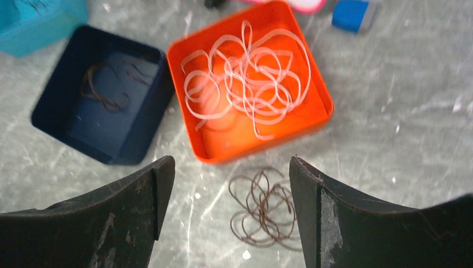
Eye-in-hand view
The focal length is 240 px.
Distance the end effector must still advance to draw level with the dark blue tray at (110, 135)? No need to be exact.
Roughly 7 inches.
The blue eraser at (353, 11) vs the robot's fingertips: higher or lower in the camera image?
Higher.
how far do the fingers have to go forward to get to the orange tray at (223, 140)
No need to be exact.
Roughly 6 inches.
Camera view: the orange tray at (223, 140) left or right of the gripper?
Left.
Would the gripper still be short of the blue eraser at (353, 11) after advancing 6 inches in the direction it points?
Yes.
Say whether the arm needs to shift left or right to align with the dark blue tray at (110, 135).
Left.
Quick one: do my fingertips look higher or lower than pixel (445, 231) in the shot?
Higher.
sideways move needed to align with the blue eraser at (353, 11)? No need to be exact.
Right 6 inches.
